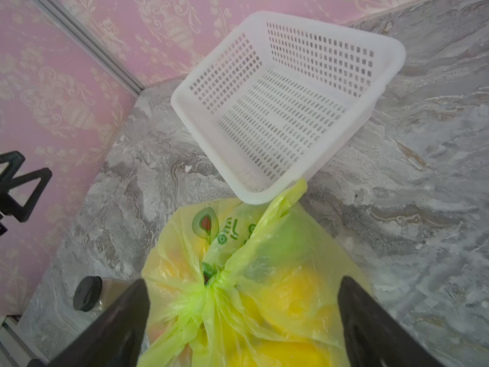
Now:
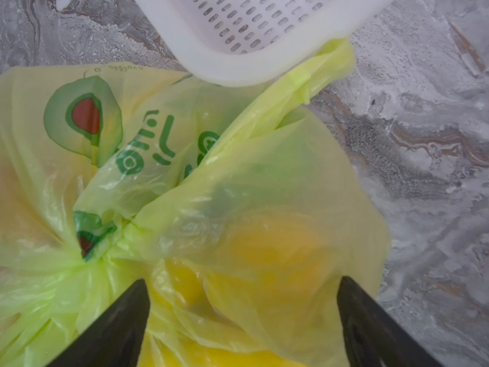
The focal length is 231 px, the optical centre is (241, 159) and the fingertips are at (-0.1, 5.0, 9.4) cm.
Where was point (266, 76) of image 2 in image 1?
[271, 197]
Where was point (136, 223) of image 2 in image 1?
[225, 269]
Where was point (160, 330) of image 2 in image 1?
[237, 328]
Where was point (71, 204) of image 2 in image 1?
[201, 260]
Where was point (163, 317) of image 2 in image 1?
[237, 320]
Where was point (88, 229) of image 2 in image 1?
[206, 270]
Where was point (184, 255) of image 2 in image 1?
[246, 287]
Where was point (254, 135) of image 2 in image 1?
[268, 223]
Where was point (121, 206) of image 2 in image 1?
[219, 260]
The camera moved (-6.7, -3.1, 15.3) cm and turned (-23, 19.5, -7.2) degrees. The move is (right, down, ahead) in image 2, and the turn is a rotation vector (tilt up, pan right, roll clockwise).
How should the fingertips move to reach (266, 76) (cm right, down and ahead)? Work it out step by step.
Same point in image 1: (271, 197)
Lens distortion: small
Corrected for the turn = (271, 197) rotated by (23, -19.5, 7.2) degrees = (191, 100)
Parallax in x = 191 − 266 = -75 px
Pixels from centre = 191 − 241 = -50 px
Depth = (focal length × move right − pixels from centre × move ahead) / parallax = (231 × (-6.7) − (-50) × 15.3) / (-75) = (-1547.7 − (-765)) / (-75) = -782.7 / (-75) = 10.4 cm
Right of the camera ≈ 1.2 cm
Down from the camera ≈ -3.5 cm
Offset = (right, down, depth) − fingertips = (1.2, -3.5, 10.4) − (-0.1, 5.0, 9.4) = (1.3, -8.5, 1.0) cm
Between the fingers? no
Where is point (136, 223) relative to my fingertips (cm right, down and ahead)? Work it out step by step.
Same point in image 1: (225, 269)
Lens distortion: small, but non-square pixels can throw off triangulation
Estimated depth ≈ 11.3 cm
Right of the camera ≈ -5.1 cm
Down from the camera ≈ 2.9 cm
Offset = (right, down, depth) − fingertips = (-5.1, 2.9, 11.3) − (-0.1, 5.0, 9.4) = (-5.0, -2.1, 1.9) cm
Between the fingers? no
